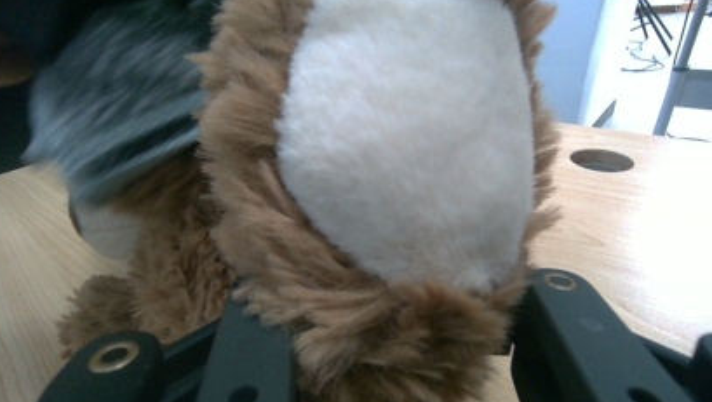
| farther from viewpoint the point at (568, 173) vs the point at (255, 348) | point at (568, 173) |
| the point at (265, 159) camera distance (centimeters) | 6.8 |
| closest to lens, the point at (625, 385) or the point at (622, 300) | point at (625, 385) |
